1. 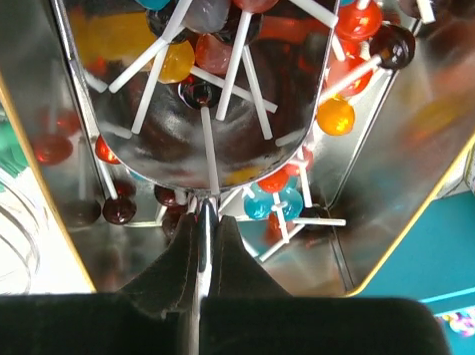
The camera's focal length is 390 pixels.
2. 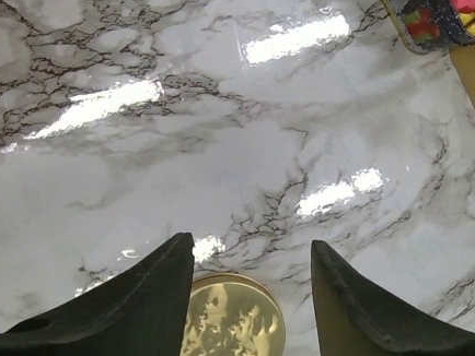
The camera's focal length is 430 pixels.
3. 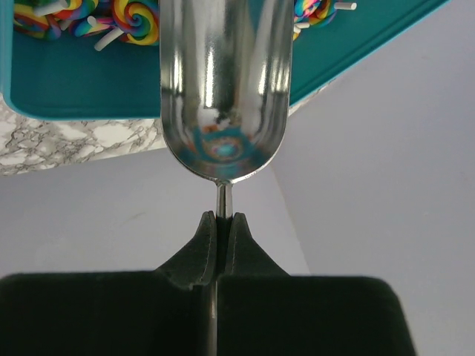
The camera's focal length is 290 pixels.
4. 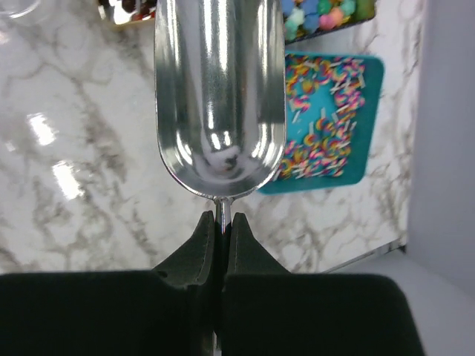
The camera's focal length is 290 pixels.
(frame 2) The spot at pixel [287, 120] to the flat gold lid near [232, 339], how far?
~0.142 metres
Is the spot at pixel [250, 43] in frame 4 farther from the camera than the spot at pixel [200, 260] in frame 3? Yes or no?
Yes
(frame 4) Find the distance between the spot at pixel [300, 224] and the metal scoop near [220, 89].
~0.429 metres
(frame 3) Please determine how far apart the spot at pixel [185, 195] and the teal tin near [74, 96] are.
~0.334 metres
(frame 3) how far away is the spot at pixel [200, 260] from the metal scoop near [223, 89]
~0.071 metres
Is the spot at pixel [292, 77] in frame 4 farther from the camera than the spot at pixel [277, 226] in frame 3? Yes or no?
No
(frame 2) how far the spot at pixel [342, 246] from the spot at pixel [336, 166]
~0.055 metres
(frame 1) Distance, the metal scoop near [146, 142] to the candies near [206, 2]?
~0.045 metres
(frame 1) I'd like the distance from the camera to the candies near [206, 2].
~0.096 metres
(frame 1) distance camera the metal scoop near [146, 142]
~0.121 metres
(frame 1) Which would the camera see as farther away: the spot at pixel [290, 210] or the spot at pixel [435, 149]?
The spot at pixel [290, 210]
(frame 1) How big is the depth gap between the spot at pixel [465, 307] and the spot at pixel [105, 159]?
~0.032 metres
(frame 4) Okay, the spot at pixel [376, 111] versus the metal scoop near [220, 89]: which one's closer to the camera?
The metal scoop near [220, 89]
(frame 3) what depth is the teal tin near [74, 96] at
~0.139 metres
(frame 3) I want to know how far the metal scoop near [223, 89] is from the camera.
~0.120 metres
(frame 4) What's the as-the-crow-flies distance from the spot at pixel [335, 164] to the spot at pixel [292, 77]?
~0.162 metres
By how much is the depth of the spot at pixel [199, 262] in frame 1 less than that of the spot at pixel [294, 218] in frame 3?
0.432 metres
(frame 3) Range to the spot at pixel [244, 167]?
~0.133 metres
